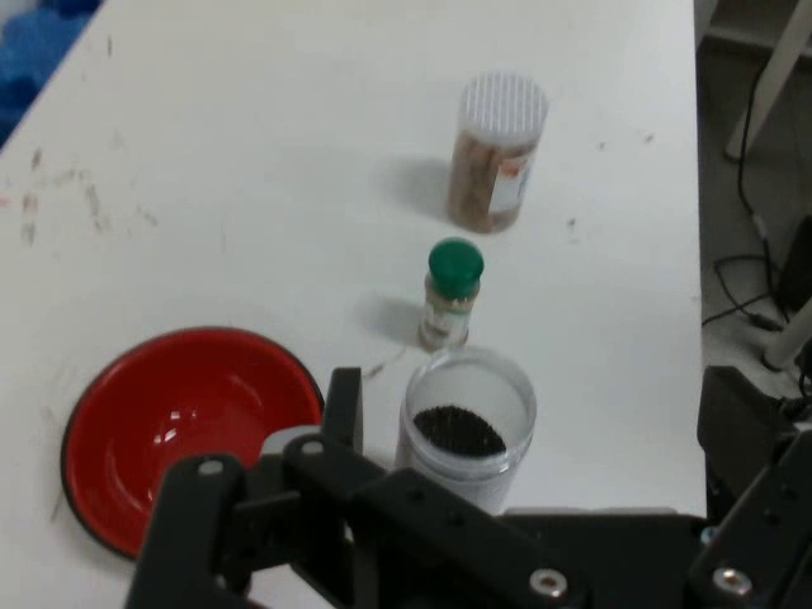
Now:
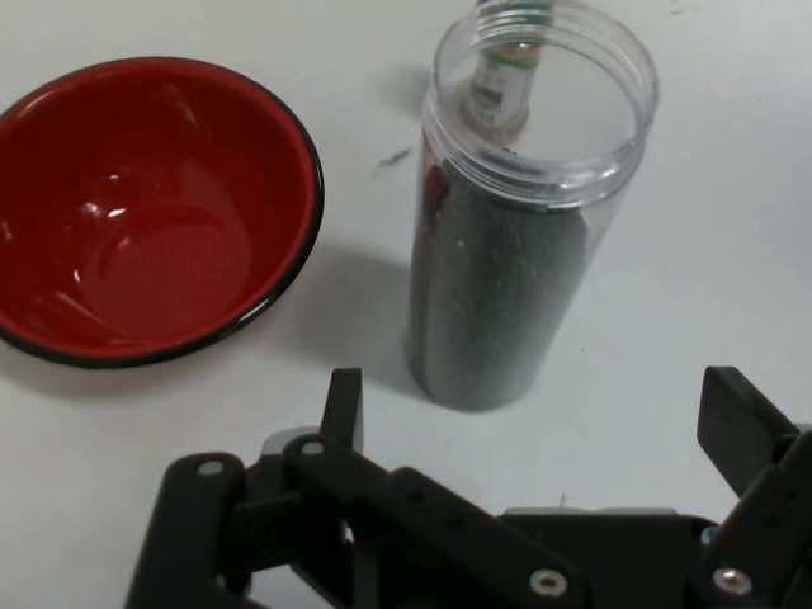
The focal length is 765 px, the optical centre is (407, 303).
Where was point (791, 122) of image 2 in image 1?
[660, 327]
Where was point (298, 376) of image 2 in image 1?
hidden
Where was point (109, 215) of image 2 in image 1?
[165, 440]
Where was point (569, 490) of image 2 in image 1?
out of view
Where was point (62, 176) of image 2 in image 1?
[134, 415]
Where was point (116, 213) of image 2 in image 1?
[169, 438]
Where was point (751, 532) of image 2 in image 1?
on the gripper
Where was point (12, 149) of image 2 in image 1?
[101, 403]
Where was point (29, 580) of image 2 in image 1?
out of view
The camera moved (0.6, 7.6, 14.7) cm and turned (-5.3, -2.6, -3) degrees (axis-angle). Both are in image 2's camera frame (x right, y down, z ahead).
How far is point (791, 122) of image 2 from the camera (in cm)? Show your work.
In image 1: (660, 327)
Lens distortion: small
With the camera's turn undone = (660, 327) rotated by (5.3, 2.6, 3) degrees = (700, 270)
Shift in y = 270 − 122 = 148 px
Pixels from centre = 270 − 303 = -33 px
Depth = (focal length × move down − pixels from centre × move ahead) ÷ shift = (765 × 7.6 − (-33) × 14.7) ÷ 148 = (5814 − (-485.1)) ÷ 148 = 6299.1 ÷ 148 = 42.6 cm
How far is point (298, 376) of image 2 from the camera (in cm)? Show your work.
In image 1: hidden, so can't triangulate
Depth by eye ≈ 35.3 cm
